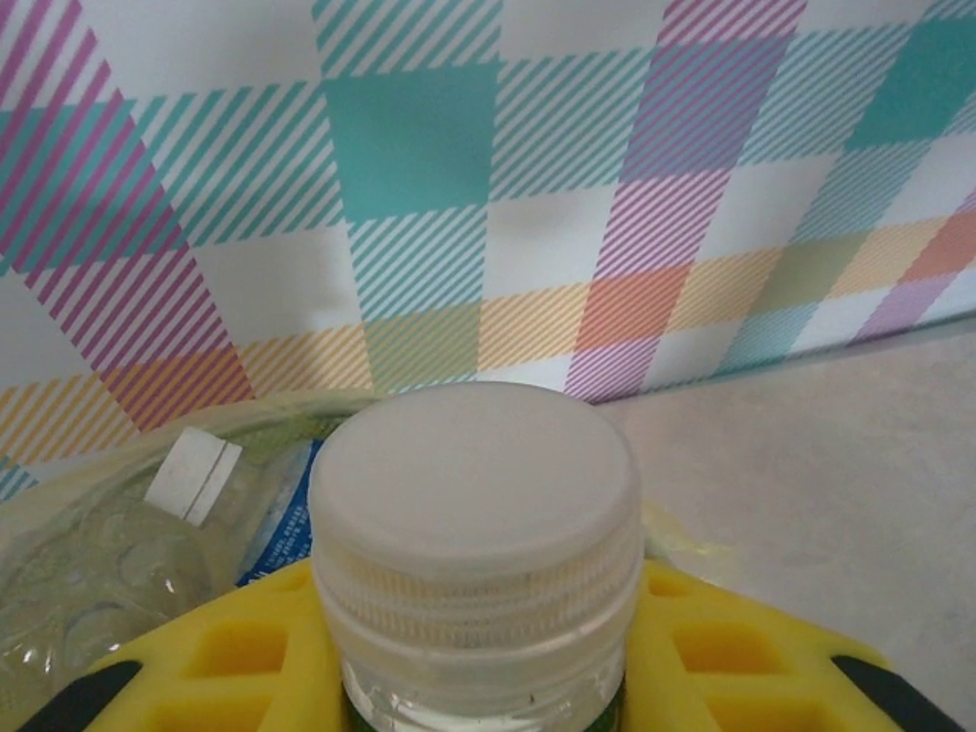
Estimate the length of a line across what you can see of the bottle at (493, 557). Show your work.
Actual span: about 3.7 cm
Endpoints: (311, 557), (641, 557)
Span in the image = 641 - 311 = 330 px
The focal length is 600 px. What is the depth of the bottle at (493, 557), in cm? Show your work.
Distance = focal length * actual span / span in the image = 600 * 3.7 / 330 = 6.7 cm
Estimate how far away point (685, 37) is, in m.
0.317
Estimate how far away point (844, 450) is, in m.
0.571
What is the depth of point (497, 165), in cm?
34.9
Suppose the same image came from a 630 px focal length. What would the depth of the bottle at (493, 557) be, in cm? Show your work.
Distance = focal length * actual span / span in the image = 630 * 3.7 / 330 = 7.1 cm
